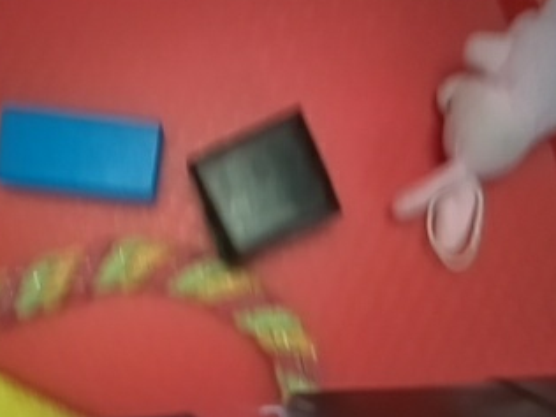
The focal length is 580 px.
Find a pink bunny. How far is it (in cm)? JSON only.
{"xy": [523, 87], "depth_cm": 20.9}
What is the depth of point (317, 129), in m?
0.234
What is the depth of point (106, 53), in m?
0.228
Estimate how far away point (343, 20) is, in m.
0.235
